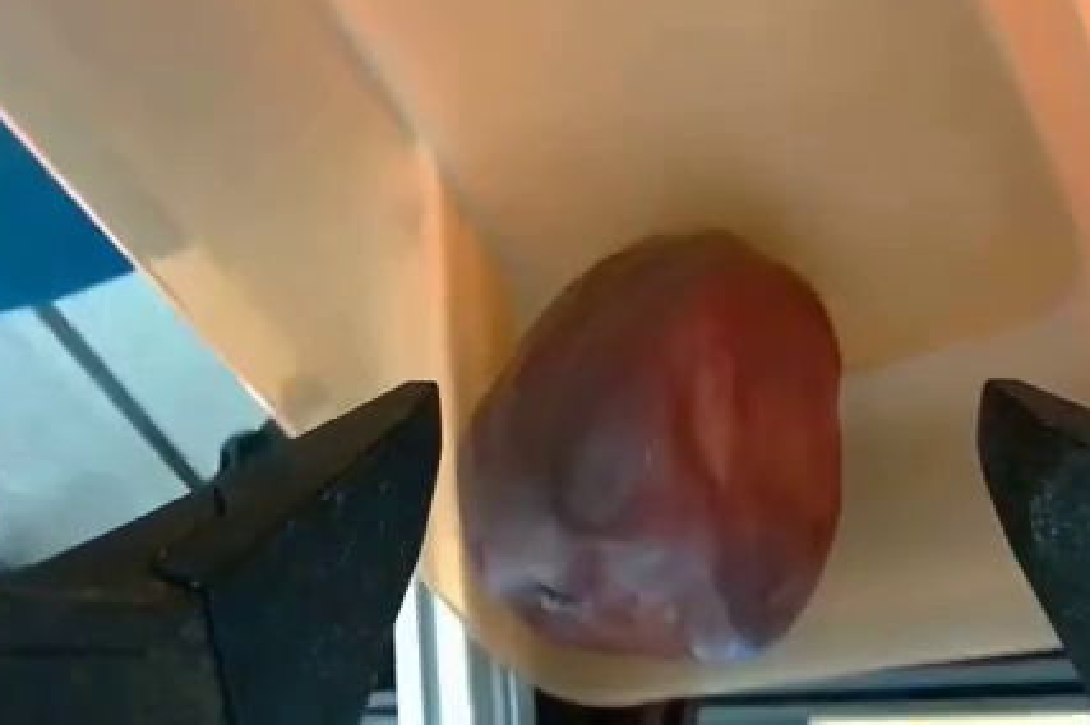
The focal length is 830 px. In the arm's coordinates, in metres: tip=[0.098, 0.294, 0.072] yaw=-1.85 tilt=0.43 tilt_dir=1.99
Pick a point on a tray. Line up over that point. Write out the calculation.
Tray: pixel (649, 62)
Spot straight below the gripper: (758, 272)
Error right in the image ≈ -0.031 m
Error up in the image ≈ 0.017 m
Image right, in the arm's axes = (cos(yaw), sin(yaw)) = (cos(-1.85), sin(-1.85)) = (-0.276, -0.961)
Image up, in the arm's axes = (-sin(yaw), cos(yaw)) = (0.961, -0.276)
Move = error right · image right + error up · image up = -0.031 · (-0.276, -0.961) + 0.017 · (0.961, -0.276) = (0.025, 0.025) m
Target = tip + move = (0.098, 0.294) + (0.025, 0.025) = (0.123, 0.319) m
Distance to move = √(0.025² + 0.025²) = 0.035 m
Lined up to begin with (within 0.02 m)? 0.035 ≥ 0.02, so no
